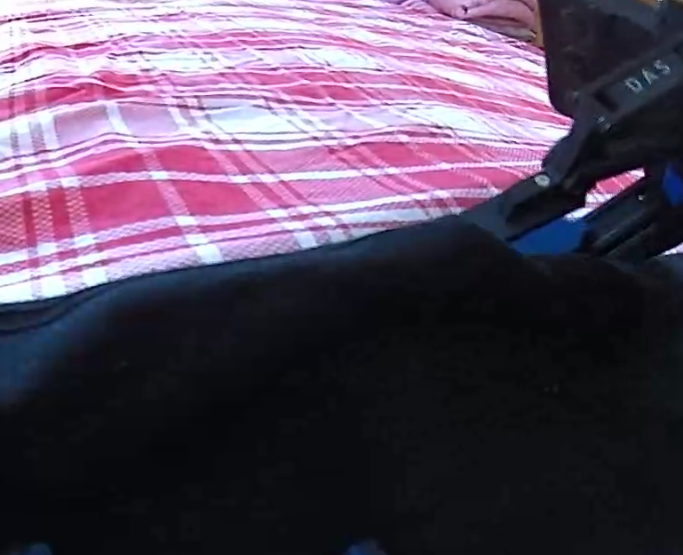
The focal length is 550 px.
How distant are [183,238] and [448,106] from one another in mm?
334

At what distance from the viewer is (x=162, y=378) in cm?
10.9

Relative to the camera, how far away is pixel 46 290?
6.11 inches

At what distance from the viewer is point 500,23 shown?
4.268ft

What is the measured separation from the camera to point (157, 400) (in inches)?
4.21

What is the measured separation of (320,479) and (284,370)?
1.07 inches

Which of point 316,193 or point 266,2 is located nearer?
point 316,193

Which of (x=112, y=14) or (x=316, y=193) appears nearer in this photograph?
(x=316, y=193)

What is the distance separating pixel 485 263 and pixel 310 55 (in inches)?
16.53

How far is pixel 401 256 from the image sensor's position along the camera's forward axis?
14.8 centimetres

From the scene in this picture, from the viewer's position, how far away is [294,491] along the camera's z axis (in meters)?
0.115

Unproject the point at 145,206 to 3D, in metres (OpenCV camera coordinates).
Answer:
(-0.077, -0.031, 0.208)

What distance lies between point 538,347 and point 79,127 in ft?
0.822

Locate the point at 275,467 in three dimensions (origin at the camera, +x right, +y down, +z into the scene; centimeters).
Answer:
(-1.4, 4.2, 11.6)

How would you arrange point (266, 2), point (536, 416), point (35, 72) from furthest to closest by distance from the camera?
point (266, 2) > point (35, 72) > point (536, 416)

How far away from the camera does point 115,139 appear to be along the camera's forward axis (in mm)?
262

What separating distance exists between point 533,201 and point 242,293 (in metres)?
0.120

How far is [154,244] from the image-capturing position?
18.6 centimetres

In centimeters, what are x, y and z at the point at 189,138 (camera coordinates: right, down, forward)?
(-7.7, -7.7, 28.0)

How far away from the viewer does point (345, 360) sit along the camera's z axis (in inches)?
5.41

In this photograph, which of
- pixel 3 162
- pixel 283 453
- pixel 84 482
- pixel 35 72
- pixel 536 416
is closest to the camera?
pixel 84 482

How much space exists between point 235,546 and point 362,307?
0.223ft
